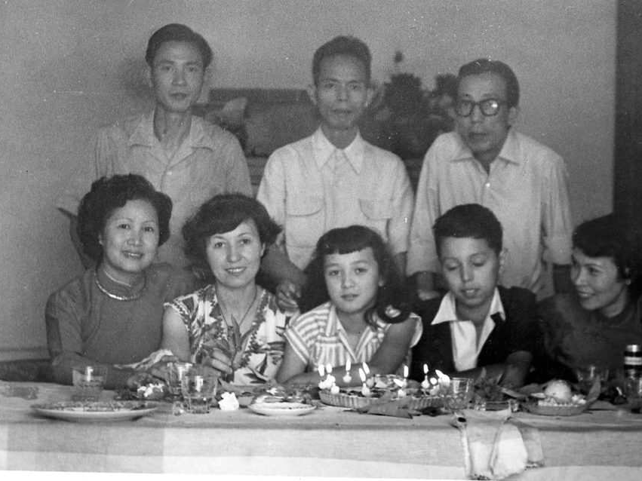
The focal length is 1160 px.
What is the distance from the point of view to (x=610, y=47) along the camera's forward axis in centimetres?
609

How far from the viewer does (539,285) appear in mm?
6133

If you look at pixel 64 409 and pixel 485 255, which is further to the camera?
pixel 485 255

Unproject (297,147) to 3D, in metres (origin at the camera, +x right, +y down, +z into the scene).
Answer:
(-0.12, -0.49, 6.13)

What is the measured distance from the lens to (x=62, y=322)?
6.08 meters

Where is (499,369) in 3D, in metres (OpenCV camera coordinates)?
(0.94, 0.68, 6.06)

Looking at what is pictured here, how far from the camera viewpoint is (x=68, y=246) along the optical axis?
6123mm

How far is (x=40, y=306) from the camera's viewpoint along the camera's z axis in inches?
239

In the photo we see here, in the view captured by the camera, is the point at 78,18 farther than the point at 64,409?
Yes

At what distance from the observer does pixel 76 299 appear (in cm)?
609

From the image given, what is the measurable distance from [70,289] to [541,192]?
2.55 m

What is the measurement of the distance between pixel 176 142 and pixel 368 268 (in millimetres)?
1215

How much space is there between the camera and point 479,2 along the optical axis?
239 inches

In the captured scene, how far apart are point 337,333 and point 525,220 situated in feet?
3.84

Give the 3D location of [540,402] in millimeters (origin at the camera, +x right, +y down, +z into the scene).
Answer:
(1020, 755, 5358)

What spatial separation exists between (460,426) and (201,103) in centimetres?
227

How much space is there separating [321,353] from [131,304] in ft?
3.39

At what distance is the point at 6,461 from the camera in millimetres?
5151

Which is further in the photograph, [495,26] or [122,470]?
[495,26]

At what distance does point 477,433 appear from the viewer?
16.4 feet

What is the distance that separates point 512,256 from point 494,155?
55 centimetres
